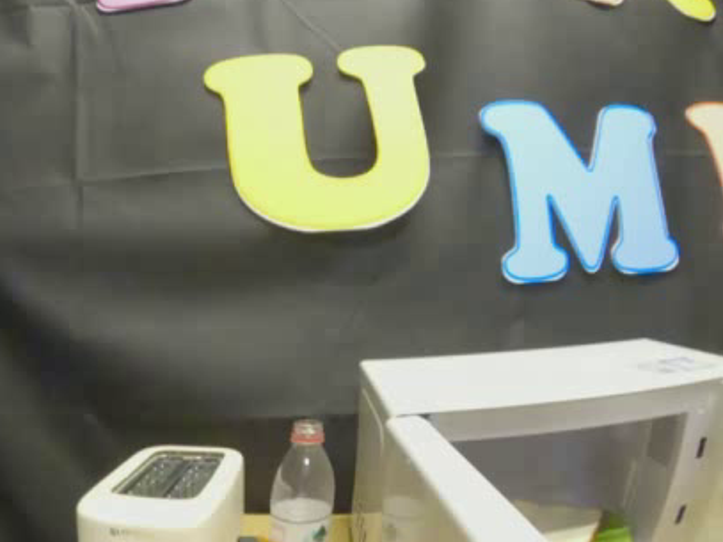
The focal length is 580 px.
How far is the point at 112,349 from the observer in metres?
0.75

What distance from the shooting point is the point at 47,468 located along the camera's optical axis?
0.74 metres

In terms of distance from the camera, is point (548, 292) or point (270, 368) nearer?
point (270, 368)

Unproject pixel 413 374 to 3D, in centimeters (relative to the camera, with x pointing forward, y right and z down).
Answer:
(64.4, 6.4, 12.8)

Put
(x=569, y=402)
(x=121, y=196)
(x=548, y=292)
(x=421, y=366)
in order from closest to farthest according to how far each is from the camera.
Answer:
(x=569, y=402)
(x=421, y=366)
(x=121, y=196)
(x=548, y=292)

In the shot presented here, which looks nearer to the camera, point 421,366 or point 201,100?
point 421,366

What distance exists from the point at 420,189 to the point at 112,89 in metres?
0.52

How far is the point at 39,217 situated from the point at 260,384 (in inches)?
17.34

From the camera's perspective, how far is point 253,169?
32.56 inches

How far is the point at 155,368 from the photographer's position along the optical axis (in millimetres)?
764

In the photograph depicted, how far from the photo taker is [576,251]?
92.7 cm

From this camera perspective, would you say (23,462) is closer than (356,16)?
Yes

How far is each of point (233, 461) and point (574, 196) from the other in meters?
0.73

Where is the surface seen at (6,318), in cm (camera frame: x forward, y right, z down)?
(73.2, -53.2, 8.3)

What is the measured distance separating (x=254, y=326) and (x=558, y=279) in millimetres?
509

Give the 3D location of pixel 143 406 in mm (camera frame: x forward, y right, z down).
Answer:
(757, -308, 225)

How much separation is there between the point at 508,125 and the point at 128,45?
657 millimetres

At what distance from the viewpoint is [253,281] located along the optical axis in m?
0.81

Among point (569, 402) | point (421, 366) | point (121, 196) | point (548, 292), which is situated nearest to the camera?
point (569, 402)

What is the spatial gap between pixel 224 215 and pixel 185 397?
30.5cm

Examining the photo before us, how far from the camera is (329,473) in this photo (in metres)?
0.56

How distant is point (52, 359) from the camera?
0.74 m

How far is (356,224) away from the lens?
2.771 ft
